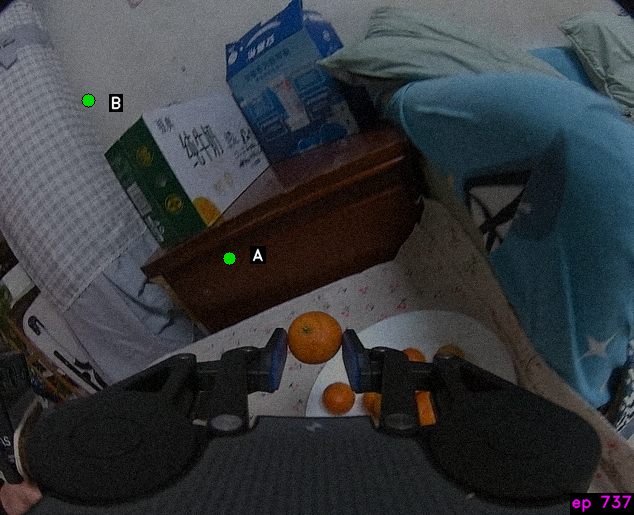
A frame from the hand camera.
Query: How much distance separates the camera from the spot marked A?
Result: 45.1 cm
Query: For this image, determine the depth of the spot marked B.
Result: 63.1 cm
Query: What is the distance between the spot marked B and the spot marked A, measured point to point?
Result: 81.5 cm
